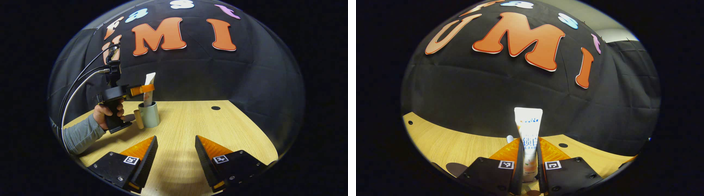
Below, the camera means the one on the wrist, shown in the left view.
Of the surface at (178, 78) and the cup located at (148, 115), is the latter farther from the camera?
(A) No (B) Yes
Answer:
(A) No
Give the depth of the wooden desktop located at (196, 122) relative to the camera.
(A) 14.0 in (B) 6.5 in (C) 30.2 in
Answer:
(A) 14.0 in
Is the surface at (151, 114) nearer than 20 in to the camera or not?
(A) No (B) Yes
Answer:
(B) Yes
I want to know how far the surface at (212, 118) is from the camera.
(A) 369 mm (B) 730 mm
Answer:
(A) 369 mm
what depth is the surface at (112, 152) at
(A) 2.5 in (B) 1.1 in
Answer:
(A) 2.5 in
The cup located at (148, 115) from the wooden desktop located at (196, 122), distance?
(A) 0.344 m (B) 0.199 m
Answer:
(B) 0.199 m
